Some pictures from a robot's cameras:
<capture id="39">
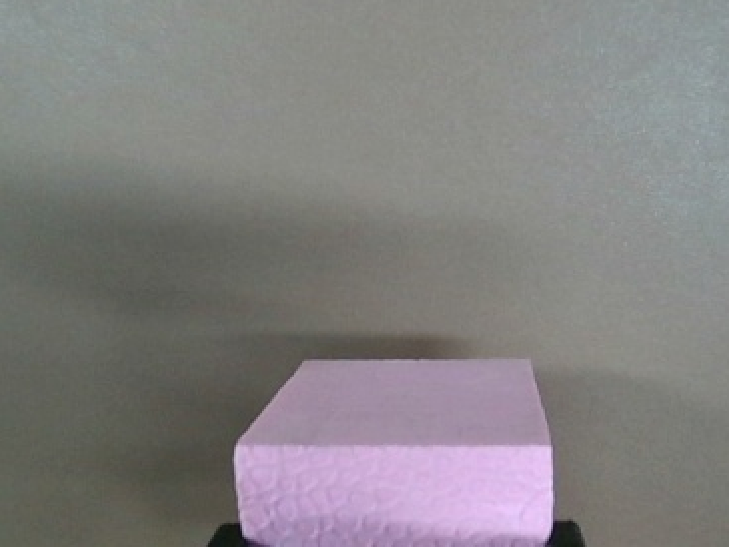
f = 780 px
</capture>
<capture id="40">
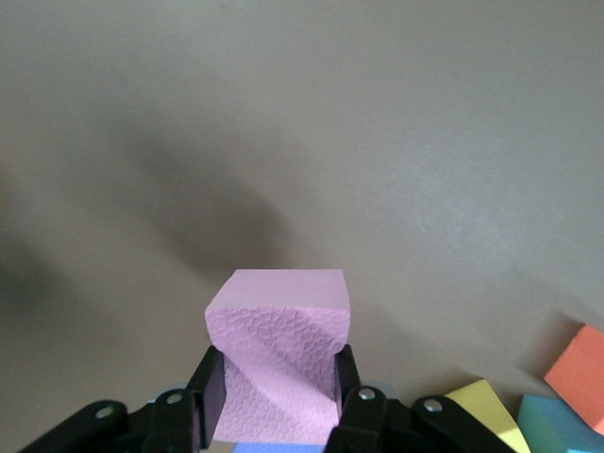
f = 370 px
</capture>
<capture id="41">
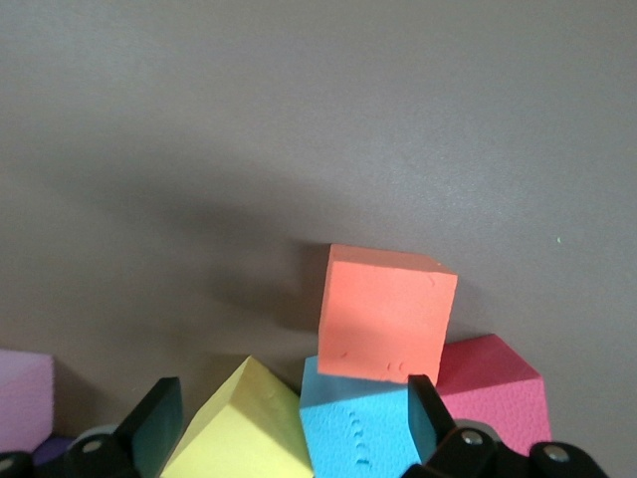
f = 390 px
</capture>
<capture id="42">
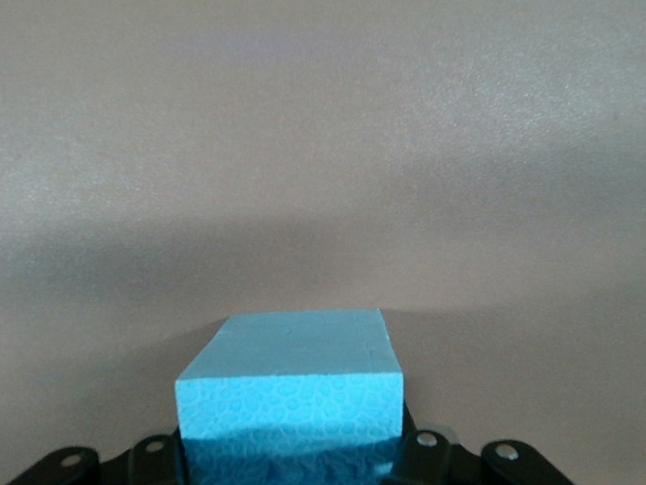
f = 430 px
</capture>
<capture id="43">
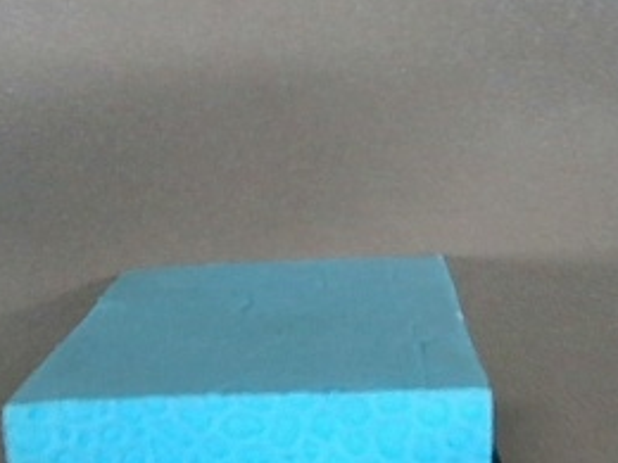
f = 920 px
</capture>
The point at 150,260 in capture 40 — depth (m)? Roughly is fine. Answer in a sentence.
The point at 150,260 in capture 40 appears at a camera distance of 0.31 m.
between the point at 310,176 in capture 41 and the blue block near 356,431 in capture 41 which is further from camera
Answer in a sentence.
Of the two, the point at 310,176 in capture 41 and the blue block near 356,431 in capture 41, the farther is the point at 310,176 in capture 41.
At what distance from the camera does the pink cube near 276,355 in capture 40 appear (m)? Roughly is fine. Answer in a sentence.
The camera sees the pink cube near 276,355 in capture 40 at a depth of 0.14 m.
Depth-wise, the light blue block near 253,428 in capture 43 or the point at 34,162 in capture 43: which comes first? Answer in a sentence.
Comparing the light blue block near 253,428 in capture 43 with the point at 34,162 in capture 43, the nearer to the camera is the light blue block near 253,428 in capture 43.
